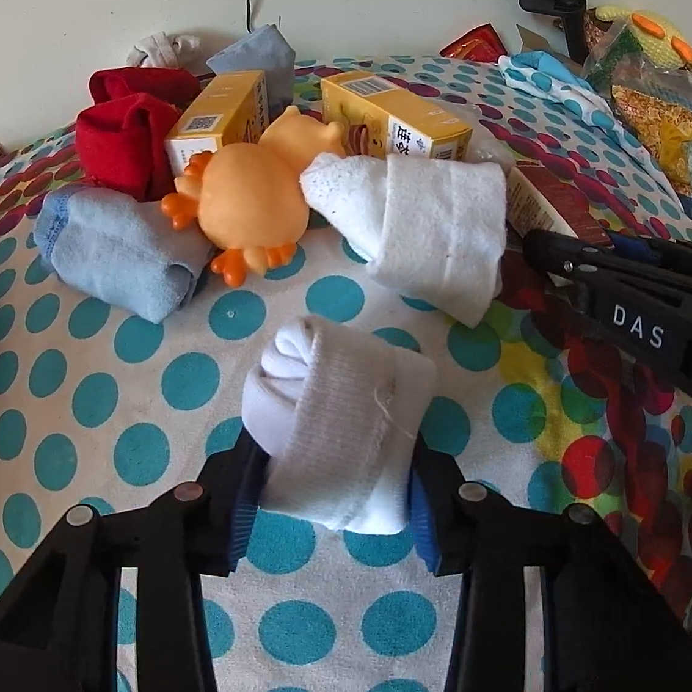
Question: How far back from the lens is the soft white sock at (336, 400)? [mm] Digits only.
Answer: 91

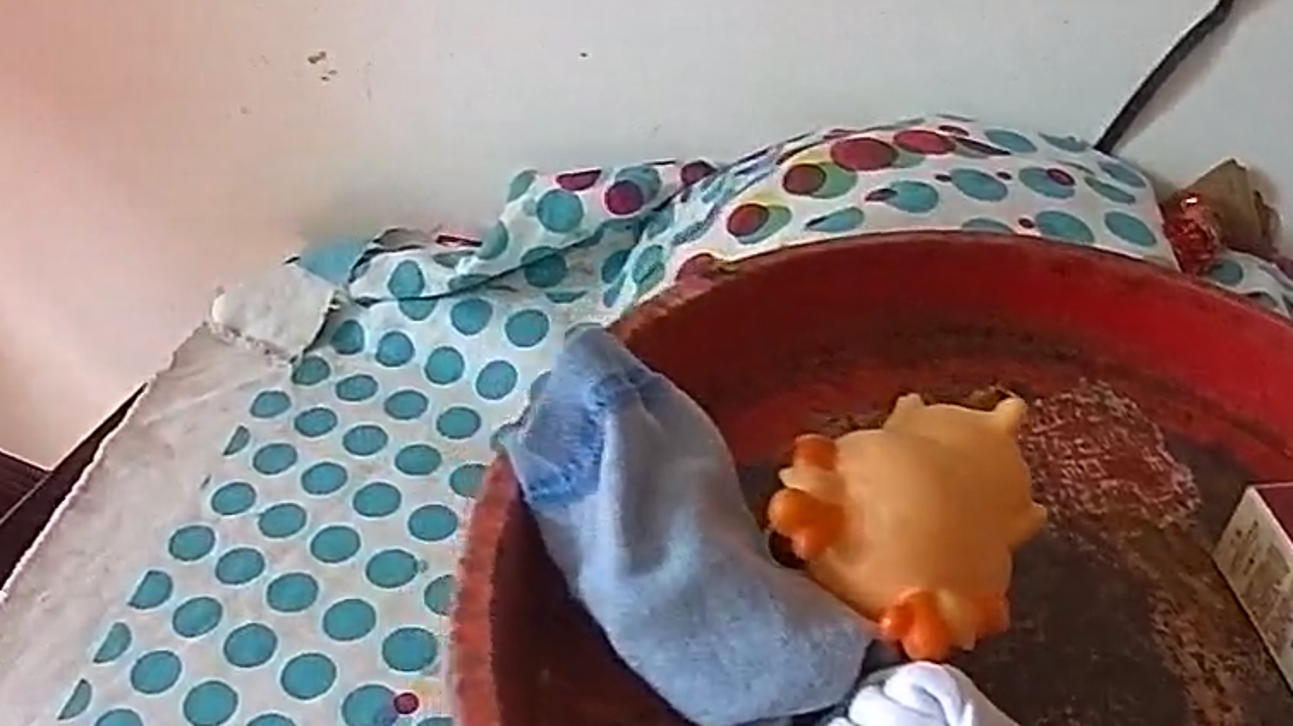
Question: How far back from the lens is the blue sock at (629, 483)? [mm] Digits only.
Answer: 211

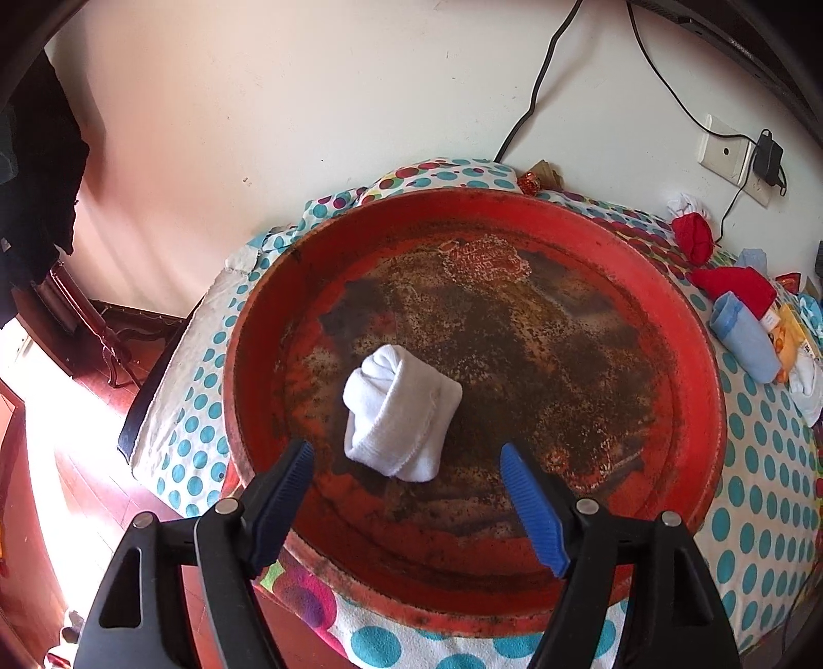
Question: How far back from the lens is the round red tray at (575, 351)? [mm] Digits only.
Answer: 195

